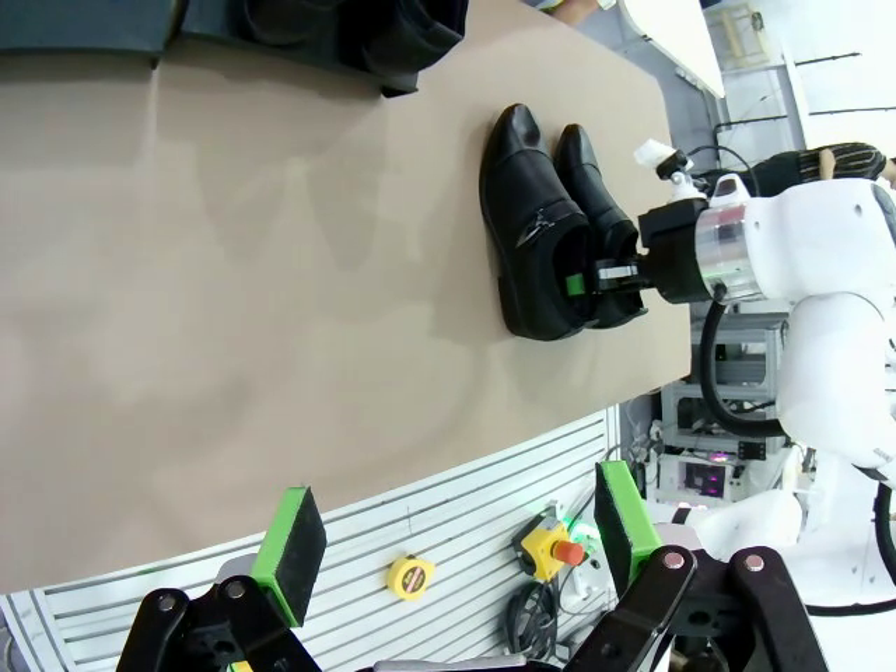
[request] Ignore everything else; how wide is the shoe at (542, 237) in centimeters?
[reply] 10.4 centimeters or so.
